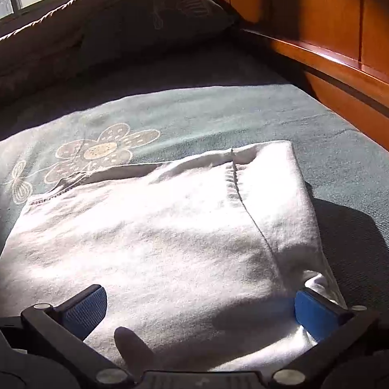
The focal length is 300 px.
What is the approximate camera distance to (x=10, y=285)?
17.2cm

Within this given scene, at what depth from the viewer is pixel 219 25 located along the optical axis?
0.691 m

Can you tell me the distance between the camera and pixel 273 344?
0.395 ft

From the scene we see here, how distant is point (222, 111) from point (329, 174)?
0.178m

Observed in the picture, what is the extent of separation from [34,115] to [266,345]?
0.615 metres

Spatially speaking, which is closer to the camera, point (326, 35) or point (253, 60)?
point (326, 35)

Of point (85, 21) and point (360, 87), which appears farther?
point (85, 21)

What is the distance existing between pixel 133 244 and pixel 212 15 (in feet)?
2.277

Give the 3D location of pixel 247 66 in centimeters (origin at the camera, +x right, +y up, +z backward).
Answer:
(9.8, 24.5, -53.5)

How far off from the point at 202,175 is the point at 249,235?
8.6 cm

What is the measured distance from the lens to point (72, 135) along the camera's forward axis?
1.341 ft

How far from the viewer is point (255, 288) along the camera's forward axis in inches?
6.05

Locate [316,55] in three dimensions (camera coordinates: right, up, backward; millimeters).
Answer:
(164, 193, -359)

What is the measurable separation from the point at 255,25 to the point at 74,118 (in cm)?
41.9

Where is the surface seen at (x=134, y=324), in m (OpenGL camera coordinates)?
(-0.031, -0.066, -0.143)

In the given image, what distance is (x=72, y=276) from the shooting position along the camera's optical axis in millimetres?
172

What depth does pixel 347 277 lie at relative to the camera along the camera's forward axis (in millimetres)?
168

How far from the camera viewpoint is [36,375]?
5.1cm

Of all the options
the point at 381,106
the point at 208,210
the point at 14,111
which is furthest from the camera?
the point at 14,111

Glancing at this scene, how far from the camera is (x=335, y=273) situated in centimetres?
17.2

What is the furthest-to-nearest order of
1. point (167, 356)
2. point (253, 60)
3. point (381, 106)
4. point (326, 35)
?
point (253, 60) > point (326, 35) > point (381, 106) > point (167, 356)

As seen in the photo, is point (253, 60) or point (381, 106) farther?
point (253, 60)

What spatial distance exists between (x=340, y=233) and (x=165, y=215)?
0.420 ft
